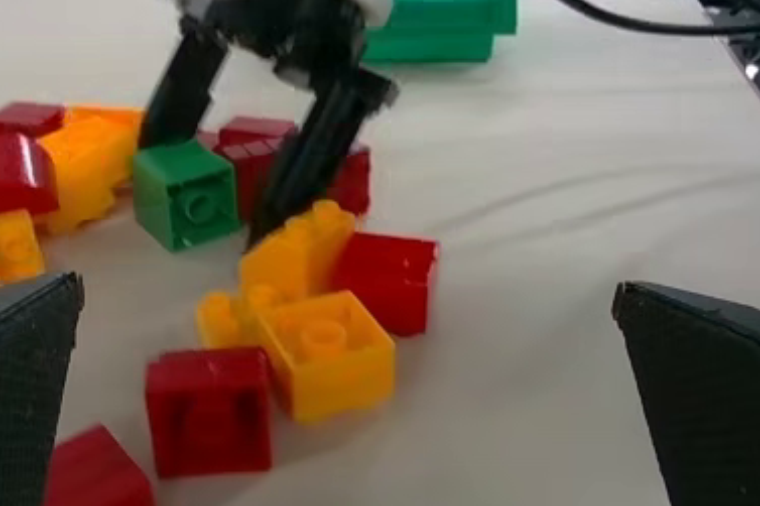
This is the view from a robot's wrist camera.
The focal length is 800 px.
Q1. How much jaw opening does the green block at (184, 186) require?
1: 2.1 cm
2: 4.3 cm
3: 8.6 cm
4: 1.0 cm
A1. 2

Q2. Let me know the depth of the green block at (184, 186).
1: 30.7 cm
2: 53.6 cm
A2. 1

